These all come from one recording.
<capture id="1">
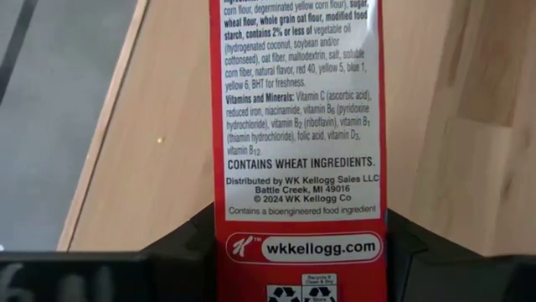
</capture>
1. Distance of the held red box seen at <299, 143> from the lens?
66 mm
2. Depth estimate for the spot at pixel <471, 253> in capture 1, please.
61 mm
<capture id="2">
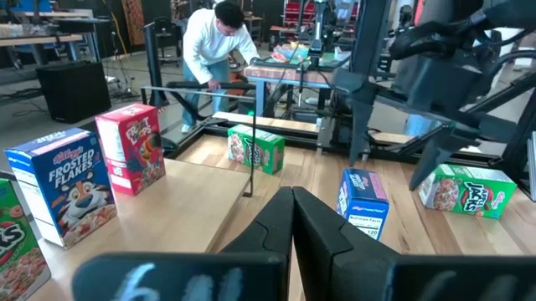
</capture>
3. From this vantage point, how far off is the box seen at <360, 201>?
301 mm
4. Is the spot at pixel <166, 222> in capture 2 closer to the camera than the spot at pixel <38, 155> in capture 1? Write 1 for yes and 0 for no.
1
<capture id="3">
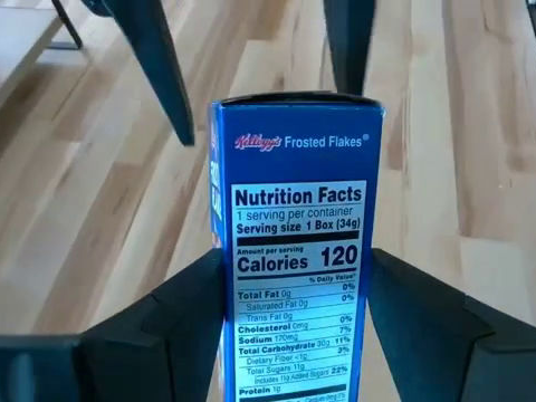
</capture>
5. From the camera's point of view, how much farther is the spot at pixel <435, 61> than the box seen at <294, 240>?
287 mm
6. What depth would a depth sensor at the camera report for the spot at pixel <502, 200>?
293 mm
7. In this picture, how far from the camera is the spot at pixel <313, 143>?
91 mm
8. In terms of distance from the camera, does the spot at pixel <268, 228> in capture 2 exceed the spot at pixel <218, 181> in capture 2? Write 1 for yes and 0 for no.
0
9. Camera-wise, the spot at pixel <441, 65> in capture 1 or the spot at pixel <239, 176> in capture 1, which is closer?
the spot at pixel <239, 176> in capture 1
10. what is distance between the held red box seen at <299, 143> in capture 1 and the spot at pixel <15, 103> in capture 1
1683 mm
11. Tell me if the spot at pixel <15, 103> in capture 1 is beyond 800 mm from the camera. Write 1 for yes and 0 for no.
1
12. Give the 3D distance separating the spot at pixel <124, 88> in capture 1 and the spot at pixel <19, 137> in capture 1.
1468 mm
